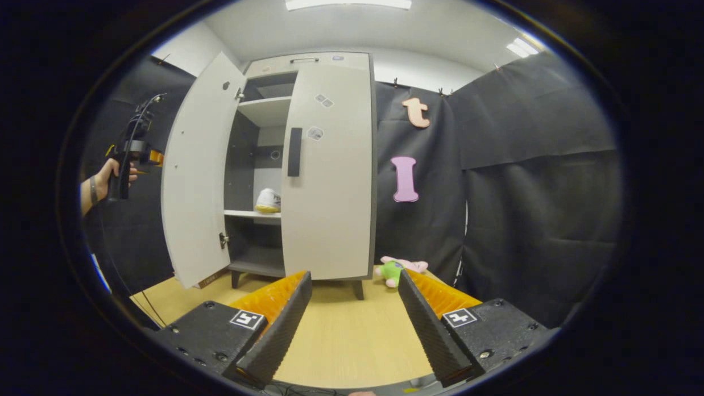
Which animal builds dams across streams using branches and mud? The beaver
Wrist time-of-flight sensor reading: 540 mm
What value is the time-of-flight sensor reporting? 540 mm
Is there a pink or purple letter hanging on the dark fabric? Yes, a pinkish-purple letter I hangs there.
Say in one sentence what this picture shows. A two-jawed gripper faces a pale cabinet with one door open, in a space lined with dark fabric.
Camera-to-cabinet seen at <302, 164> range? It's roughly 490mm from the lens.
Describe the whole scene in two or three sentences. A pale cabinet stands on a light wood-look surface with its left door open, showing shelves inside. Dark fabric hangs around it, with two letter shapes on the right and a pink and green soft-looking item below them. At the left, a hand holds a dark device, and the gripper's black and orange jaws reach in from the bottom.
